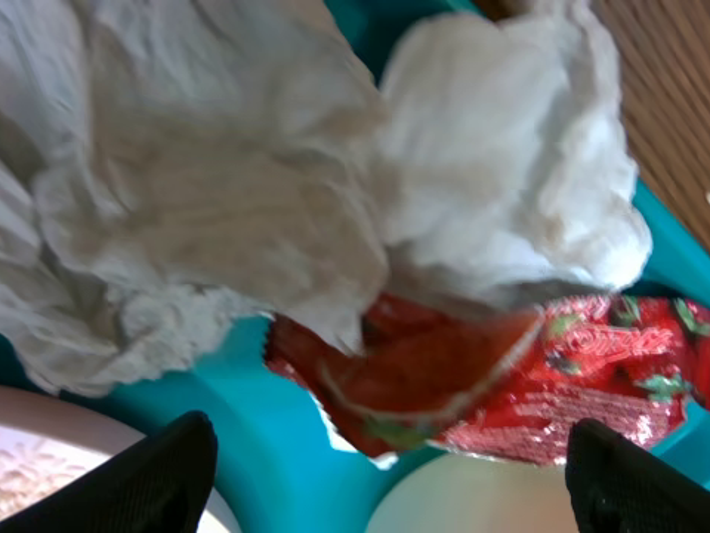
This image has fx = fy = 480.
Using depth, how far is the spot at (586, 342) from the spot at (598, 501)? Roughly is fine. 6 cm
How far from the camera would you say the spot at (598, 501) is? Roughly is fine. 8 cm
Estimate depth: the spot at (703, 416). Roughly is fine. 17 cm
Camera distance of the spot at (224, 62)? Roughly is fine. 9 cm
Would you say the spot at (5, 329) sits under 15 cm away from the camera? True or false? true
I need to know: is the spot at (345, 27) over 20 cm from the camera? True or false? false
